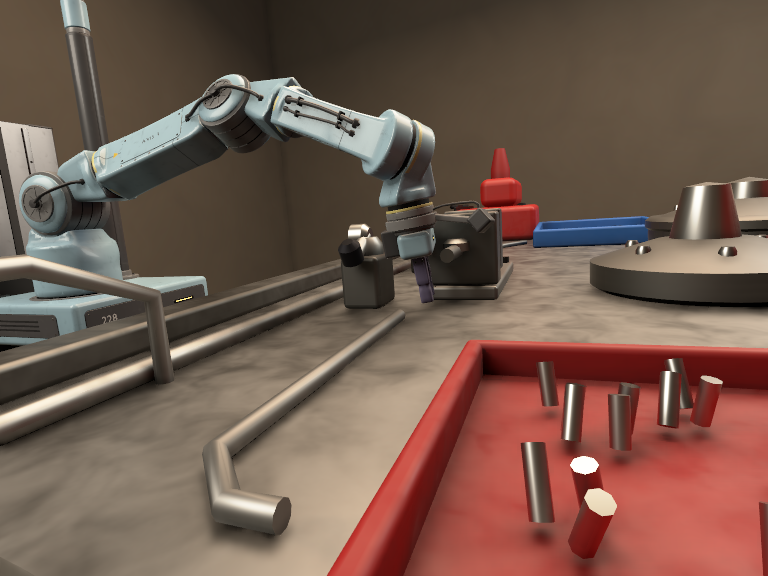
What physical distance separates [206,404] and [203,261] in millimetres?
2467

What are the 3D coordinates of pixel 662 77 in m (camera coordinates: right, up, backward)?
(1.542, 1.165, -2.545)

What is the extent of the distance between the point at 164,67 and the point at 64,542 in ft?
8.893

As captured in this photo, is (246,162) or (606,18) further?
(246,162)

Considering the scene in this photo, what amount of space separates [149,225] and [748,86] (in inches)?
125.41

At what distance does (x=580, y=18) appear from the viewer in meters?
2.627

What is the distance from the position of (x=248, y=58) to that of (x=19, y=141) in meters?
2.423

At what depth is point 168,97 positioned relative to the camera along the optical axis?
2.415 meters

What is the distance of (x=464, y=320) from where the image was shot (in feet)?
1.876

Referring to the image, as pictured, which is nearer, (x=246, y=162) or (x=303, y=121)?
(x=303, y=121)

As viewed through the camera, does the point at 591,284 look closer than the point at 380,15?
Yes

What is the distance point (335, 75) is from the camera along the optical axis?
317.3 cm

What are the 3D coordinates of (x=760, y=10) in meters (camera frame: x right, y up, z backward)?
(1.929, 1.422, -2.355)

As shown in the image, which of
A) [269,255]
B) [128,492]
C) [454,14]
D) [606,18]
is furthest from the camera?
[269,255]

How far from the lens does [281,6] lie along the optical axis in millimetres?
3217

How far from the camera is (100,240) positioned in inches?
35.28

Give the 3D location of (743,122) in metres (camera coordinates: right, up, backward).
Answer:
(1.923, 0.885, -2.459)

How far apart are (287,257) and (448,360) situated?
10.416ft

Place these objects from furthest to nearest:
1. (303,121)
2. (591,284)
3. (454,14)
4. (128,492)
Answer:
(454,14)
(591,284)
(303,121)
(128,492)

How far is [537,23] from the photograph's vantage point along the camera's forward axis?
2704 mm

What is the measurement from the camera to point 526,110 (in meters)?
2.806

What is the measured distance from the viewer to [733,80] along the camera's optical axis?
244.2 centimetres

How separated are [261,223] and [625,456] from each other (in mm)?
3147
